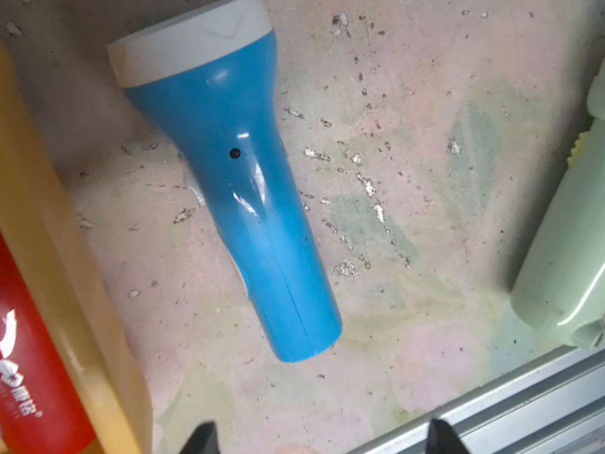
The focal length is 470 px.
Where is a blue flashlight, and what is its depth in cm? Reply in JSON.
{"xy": [194, 68], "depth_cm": 12.3}
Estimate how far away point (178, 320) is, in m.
0.190
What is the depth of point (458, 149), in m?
0.201
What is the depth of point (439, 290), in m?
0.218
